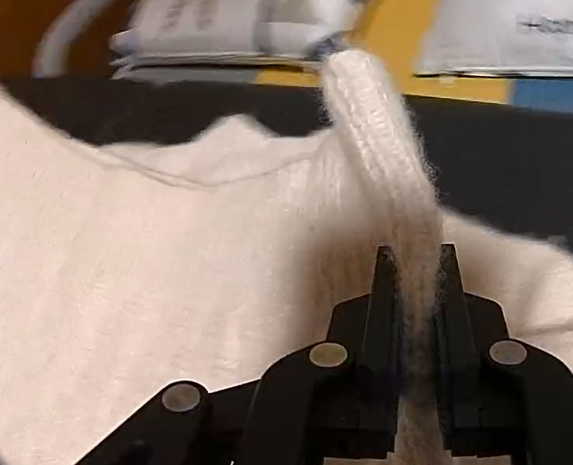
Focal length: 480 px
Can you tell if the point at column 220, row 232 is closer to the camera than the point at column 457, row 425? nope
Using depth, how far is the point at column 417, row 30 from the point at column 220, row 232 (cm)? 55.1 cm
Say how far the point at column 457, row 425 is from the point at column 115, row 338. Measure in cm. 18.4 cm
